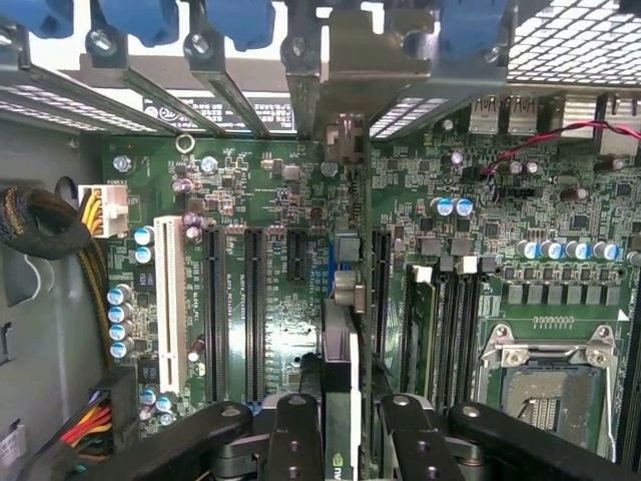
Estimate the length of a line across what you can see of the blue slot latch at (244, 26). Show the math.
True span ≈ 1.1 cm
Edges: (213, 26), (273, 26)
Span in pixels = 273 − 213 = 60 px
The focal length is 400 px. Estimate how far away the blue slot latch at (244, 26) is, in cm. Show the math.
Depth = focal length × true span / span in pixels = 400 × 1.1 / 60 = 7.3 cm
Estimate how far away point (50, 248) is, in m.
0.138
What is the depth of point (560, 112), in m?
0.167
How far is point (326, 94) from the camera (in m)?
0.101
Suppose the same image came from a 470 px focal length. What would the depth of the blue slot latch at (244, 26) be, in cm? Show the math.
Depth = focal length × true span / span in pixels = 470 × 1.1 / 60 = 8.6 cm
